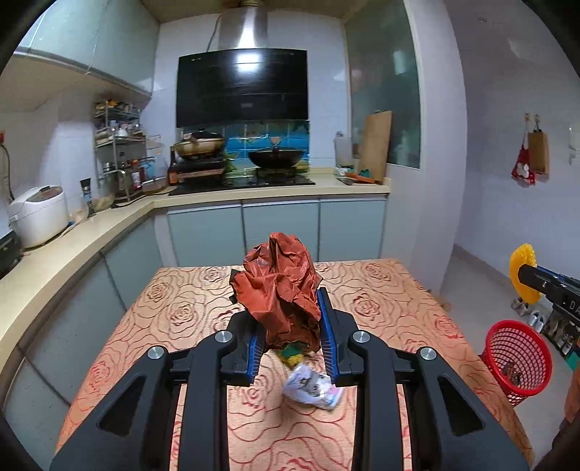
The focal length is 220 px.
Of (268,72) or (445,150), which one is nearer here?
(445,150)

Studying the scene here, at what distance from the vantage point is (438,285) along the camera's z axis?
1.077 meters

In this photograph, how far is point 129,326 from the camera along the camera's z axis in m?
0.328

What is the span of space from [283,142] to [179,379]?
1533 millimetres

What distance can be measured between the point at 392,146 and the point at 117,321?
55.01 inches

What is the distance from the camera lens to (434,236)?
916 mm

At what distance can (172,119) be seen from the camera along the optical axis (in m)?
1.189

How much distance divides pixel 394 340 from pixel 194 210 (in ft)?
3.043

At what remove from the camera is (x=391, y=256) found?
43.65 inches

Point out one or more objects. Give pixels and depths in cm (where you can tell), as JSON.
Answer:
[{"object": "basket", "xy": [517, 362]}, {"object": "rice cooker", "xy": [38, 215]}, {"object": "white wrapper", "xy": [314, 388], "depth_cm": 21.9}, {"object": "beige L-shaped counter", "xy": [47, 268]}, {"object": "rose-patterned table", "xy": [181, 312], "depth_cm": 38.8}, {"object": "crumpled rust-red plastic bag", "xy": [279, 286], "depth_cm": 9.0}]

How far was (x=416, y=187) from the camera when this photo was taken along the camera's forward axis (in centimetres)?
85.7

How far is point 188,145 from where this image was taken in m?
0.979

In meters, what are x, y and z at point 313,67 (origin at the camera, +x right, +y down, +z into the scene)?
(0.161, -1.217, 1.214)

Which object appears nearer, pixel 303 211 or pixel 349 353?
pixel 349 353

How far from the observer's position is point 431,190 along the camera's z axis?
81.9 cm

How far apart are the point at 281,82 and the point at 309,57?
1.168 feet

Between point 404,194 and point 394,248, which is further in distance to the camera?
point 394,248

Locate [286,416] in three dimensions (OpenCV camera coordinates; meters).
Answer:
(-0.004, 0.213, 0.210)
